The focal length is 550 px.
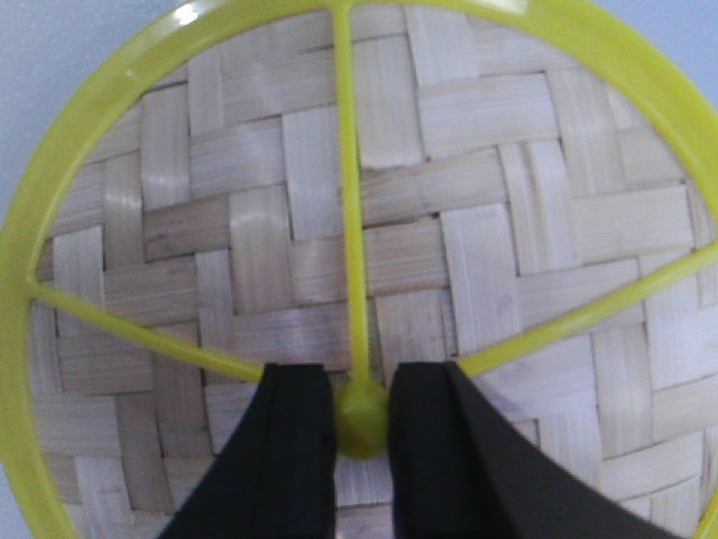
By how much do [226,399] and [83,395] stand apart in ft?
0.143

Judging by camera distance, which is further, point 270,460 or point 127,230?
point 127,230

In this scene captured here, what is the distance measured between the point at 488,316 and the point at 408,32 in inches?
2.85

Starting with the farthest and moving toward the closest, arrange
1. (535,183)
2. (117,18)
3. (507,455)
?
(117,18) → (535,183) → (507,455)

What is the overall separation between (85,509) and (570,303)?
14.2cm

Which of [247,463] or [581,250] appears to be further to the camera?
[581,250]

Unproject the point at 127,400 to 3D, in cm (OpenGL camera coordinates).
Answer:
(-6.0, -3.8, -14.6)

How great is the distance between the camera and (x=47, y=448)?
0.513ft

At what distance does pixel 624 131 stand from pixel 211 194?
0.103m

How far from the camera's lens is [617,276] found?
0.134 m

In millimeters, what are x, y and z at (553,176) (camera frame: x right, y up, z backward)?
(48, 19, -133)

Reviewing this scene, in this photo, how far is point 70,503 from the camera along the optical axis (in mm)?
157

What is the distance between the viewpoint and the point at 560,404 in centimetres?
13.3

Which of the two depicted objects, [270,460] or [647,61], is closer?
[270,460]

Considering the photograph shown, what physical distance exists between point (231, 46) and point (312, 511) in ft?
0.375

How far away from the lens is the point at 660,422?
139mm

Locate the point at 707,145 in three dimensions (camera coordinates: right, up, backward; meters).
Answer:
(0.087, 0.027, -0.138)

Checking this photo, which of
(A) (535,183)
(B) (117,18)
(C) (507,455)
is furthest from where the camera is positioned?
(B) (117,18)

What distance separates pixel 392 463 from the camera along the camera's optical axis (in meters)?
0.105

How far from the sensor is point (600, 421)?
0.136 meters

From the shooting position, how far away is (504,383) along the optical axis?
131 millimetres

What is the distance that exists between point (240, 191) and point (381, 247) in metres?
0.038

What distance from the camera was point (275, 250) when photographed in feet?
0.443
